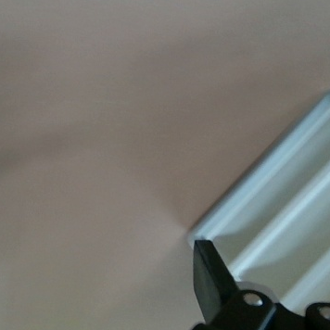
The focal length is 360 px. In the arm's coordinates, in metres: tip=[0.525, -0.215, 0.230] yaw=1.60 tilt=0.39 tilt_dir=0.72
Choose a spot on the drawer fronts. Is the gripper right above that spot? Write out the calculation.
Drawer fronts: at (313, 232)
Where the gripper would land: (44, 93)
Error right in the picture ~ 0.267 m
Error up in the picture ~ -0.152 m
Picture right, in the arm's axes = (cos(yaw), sin(yaw)) = (cos(1.60), sin(1.60)) = (-0.029, 1.000)
Picture up, in the arm's axes = (-sin(yaw), cos(yaw)) = (-1.000, -0.029)
Move = error right * picture right + error up * picture up = 0.267 * (-0.029, 1.000) + (-0.152) * (-1.000, -0.029) = (0.144, 0.271) m
Goal = tip + move = (0.525, -0.215) + (0.144, 0.271) = (0.669, 0.056) m
Length of the move = sqrt(0.144**2 + 0.271**2) = 0.307 m
Lined up (within 0.02 m)? 0.307 >= 0.02, so no
